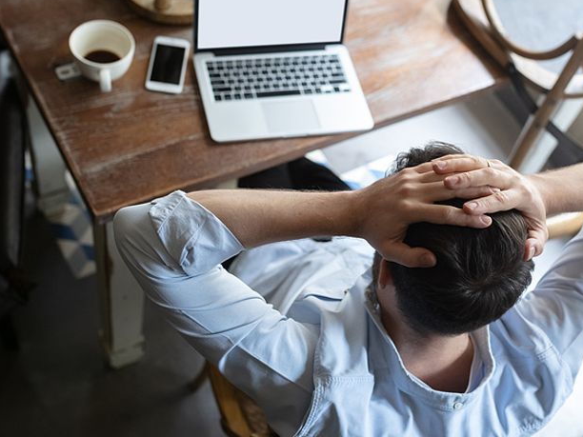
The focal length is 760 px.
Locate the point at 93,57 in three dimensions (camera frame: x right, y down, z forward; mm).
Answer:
(-389, -318, 1511)

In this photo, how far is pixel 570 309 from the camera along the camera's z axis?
113cm

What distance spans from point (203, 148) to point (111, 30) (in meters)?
0.32

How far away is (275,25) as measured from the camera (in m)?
1.54

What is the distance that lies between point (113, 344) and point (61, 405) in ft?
0.66

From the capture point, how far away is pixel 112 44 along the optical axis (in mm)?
1515

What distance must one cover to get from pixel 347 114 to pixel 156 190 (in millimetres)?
417

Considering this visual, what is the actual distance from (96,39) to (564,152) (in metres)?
1.06

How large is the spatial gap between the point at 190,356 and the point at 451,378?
1.01 meters

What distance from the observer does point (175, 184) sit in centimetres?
137

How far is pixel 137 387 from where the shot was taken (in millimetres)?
1917

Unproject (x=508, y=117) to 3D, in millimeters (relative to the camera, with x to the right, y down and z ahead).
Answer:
(764, -356, 2612)

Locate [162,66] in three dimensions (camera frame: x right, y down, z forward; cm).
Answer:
(-26, -30, 152)

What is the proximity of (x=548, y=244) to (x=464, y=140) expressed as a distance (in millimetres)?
497

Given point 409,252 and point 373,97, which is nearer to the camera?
point 409,252

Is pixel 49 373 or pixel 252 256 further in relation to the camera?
pixel 49 373

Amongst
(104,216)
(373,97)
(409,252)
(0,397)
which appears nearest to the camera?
(409,252)

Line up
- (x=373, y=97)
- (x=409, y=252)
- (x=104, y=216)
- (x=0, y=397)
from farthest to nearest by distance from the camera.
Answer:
(x=0, y=397) → (x=373, y=97) → (x=104, y=216) → (x=409, y=252)

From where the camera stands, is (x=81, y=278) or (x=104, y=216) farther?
(x=81, y=278)

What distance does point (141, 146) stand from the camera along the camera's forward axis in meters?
1.41

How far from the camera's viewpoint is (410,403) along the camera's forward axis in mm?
1053

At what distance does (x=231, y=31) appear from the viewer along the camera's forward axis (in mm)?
1522

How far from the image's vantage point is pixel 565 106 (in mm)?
1878
